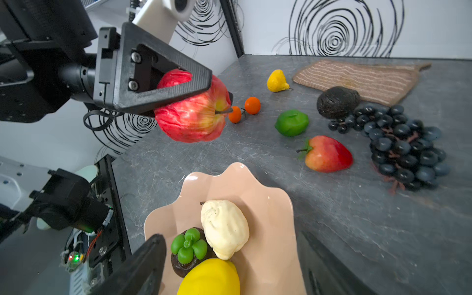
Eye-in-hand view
If the dark round fruit at <404, 175> and the red apple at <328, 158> swapped places, on which side of the red apple would the dark round fruit at <404, 175> then be in the image, right or left? Format: JSON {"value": "left"}
Swinging the camera left or right: which one points it more at the dark round fruit at <404, 175>? Format: JSON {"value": "right"}
Which object has less sideways clearance from the picture's left border, the smooth yellow lemon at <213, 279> or the red apple? Format: JSON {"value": "the smooth yellow lemon"}
